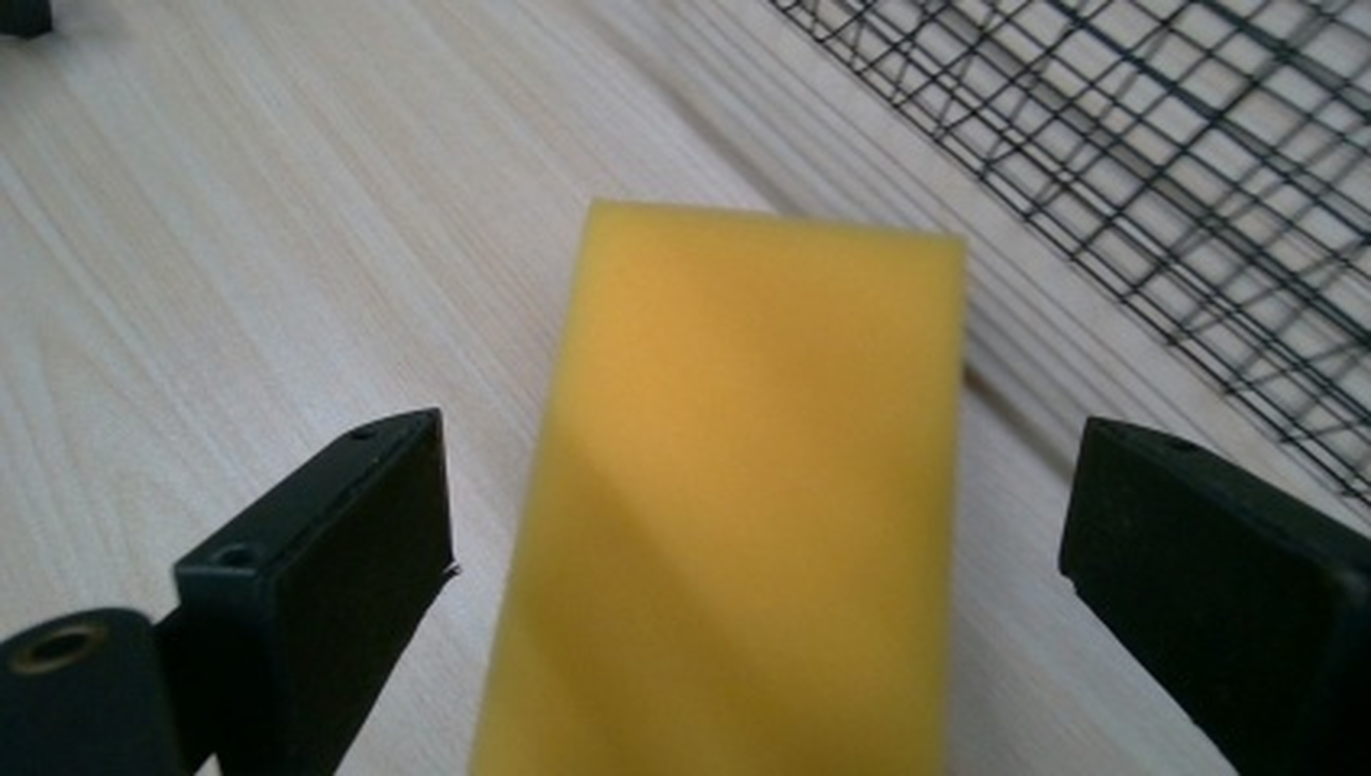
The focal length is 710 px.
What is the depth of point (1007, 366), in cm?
14.9
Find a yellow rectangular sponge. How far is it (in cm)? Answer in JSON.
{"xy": [722, 638], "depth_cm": 10.9}
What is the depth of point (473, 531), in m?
0.148
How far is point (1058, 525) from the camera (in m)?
0.140
